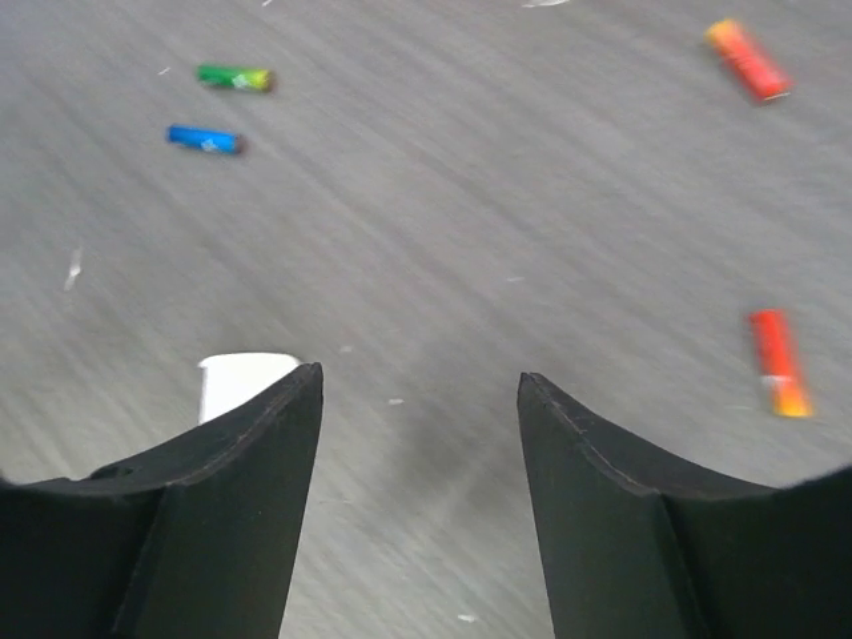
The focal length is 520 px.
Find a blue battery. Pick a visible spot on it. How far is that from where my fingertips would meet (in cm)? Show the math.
Where the fingertips would meet: at (418, 382), depth ≈ 14.9 cm
Blue battery: at (208, 140), depth ≈ 27.2 cm
Forward = object depth - fingertip depth = 27.2 - 14.9 = 12.3 cm
Right of the fingertips ≈ -11.2 cm
Down from the fingertips ≈ -11.2 cm
Total distance = √(forward² + right² + down²) = √(12.3² + (-11.2)² + (-11.2)²) = 20.1 cm
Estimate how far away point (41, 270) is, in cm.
29.1
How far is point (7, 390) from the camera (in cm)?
28.0
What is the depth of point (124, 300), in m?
0.276
